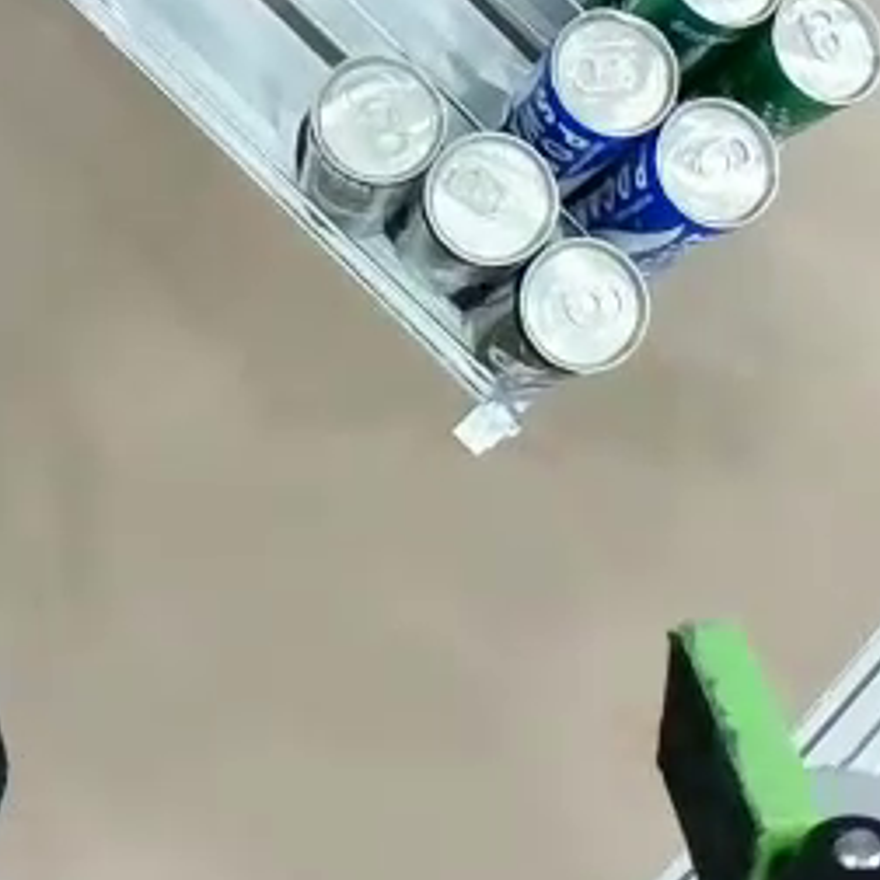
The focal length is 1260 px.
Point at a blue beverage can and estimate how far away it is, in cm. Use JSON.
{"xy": [602, 89], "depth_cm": 46.9}
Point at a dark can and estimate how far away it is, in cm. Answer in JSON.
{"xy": [811, 64], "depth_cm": 48.0}
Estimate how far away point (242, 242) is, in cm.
59.1
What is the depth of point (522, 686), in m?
0.57
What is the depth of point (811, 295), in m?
0.61
